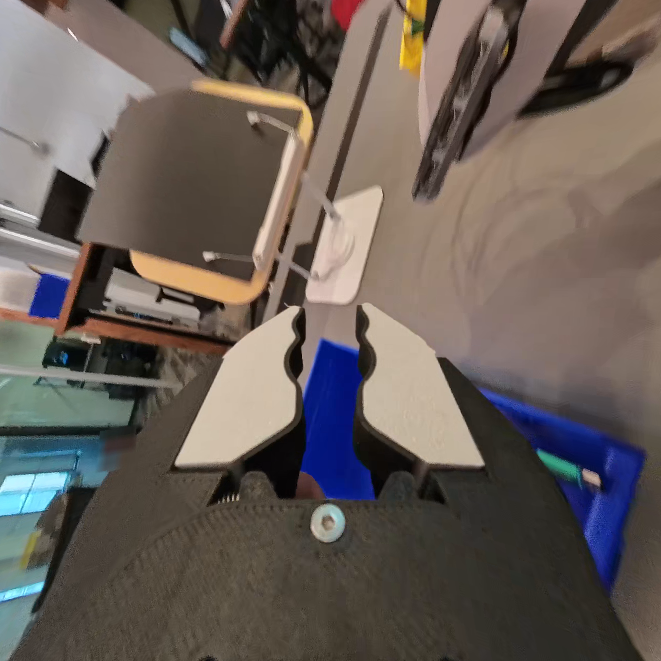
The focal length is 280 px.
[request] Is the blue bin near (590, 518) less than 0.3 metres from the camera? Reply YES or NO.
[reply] YES.
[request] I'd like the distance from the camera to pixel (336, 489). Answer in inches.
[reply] Approx. 15.2 inches.
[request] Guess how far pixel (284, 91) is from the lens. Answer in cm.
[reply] Approx. 357.2 centimetres.
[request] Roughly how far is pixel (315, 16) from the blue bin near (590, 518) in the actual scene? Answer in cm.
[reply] Approx. 489.5 centimetres.
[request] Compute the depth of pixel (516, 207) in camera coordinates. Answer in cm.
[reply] Approx. 31.7 centimetres.
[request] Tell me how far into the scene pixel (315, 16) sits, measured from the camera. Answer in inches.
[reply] Approx. 127.8 inches.
